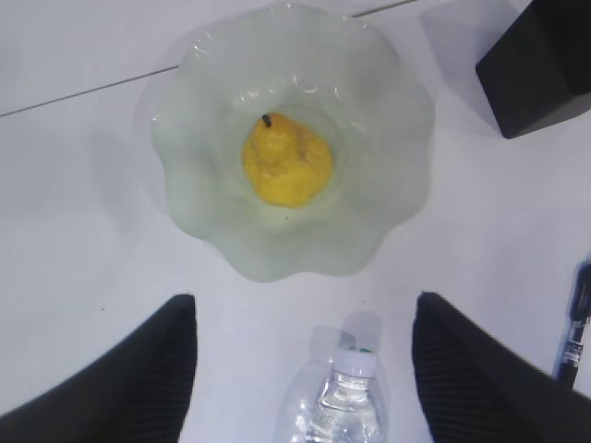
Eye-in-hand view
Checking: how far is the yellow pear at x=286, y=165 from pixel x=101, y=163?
17.9 centimetres
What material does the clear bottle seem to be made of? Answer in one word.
Plastic
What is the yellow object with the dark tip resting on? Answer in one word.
Plate
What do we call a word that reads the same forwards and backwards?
A word that reads the same in both directions is called a palindrome.
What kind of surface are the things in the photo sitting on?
A white tabletop
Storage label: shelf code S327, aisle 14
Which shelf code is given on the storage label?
S327
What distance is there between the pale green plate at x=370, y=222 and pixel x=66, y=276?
25.9 centimetres
